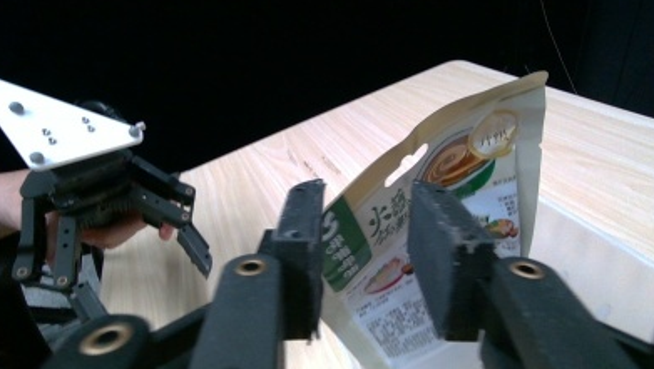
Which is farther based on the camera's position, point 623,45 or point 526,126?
point 623,45

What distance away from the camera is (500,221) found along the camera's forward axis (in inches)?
6.79

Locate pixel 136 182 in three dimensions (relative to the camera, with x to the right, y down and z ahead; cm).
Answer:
(-14.7, -0.1, 28.2)

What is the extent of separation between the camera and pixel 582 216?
30.6 cm

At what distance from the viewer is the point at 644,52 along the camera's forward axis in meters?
1.07

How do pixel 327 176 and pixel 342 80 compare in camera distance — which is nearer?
pixel 327 176

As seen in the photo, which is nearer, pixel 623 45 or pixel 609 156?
pixel 609 156

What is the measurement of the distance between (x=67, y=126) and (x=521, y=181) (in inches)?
10.26

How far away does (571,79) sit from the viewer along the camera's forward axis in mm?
1292

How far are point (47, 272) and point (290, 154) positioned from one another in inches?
12.36

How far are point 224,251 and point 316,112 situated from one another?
87.3 centimetres

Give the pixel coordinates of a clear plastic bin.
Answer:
(597,257)

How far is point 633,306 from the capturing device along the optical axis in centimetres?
17.9

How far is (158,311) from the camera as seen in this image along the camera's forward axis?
1.098ft

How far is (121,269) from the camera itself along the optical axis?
39.4 centimetres

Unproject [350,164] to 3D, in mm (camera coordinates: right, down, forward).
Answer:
(29, -25, 450)

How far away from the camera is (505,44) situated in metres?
1.33

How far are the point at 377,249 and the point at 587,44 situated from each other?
4.726 ft

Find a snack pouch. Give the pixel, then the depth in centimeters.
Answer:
[469, 172], 15.8 centimeters
